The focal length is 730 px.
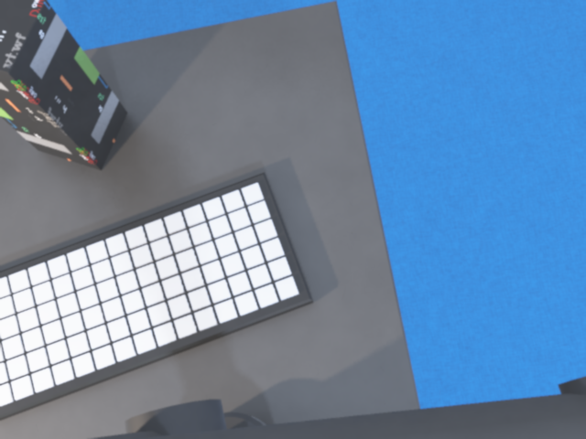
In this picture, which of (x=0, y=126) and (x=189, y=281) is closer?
(x=189, y=281)

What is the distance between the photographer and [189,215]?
672 millimetres

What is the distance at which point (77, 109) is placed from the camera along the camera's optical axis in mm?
637

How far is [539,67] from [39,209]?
1.204m

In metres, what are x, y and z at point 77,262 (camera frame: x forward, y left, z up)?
(0.670, 0.197, -0.039)

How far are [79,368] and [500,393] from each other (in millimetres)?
957

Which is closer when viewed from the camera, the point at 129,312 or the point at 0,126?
the point at 129,312

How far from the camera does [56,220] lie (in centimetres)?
70.3

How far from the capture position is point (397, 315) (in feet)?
2.103

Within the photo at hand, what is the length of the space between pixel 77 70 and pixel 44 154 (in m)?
0.139

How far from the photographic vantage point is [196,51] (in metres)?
0.744

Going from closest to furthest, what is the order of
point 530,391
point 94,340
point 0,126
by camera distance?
point 94,340 → point 0,126 → point 530,391

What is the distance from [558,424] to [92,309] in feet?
1.434

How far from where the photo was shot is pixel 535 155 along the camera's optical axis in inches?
59.57

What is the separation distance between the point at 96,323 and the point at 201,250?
0.371ft

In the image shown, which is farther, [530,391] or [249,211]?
[530,391]

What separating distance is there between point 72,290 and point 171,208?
0.379ft

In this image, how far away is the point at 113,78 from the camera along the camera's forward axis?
2.445ft

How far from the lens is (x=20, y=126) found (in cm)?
66.3

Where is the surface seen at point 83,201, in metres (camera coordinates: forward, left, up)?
(0.706, 0.202, 0.017)

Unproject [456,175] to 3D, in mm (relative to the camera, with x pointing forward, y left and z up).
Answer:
(1518, -339, 92)

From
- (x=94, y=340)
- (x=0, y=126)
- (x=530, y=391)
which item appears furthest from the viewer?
(x=530, y=391)

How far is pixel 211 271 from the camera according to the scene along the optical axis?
654 mm
